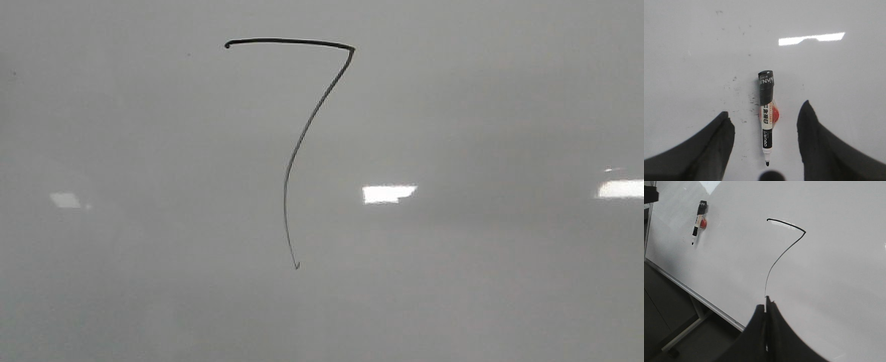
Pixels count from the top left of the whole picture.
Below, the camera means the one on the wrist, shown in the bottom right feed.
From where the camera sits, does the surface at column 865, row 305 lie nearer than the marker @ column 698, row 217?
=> Yes
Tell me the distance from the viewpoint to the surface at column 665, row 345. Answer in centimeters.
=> Around 118.0 cm.
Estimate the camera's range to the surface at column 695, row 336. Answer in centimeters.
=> Around 127.1 cm.
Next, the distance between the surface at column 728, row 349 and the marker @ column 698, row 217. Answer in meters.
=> It's about 0.561 m.
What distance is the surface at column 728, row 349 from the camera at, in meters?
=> It's roughly 0.069 m from the lens.
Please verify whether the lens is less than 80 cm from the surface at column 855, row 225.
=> Yes
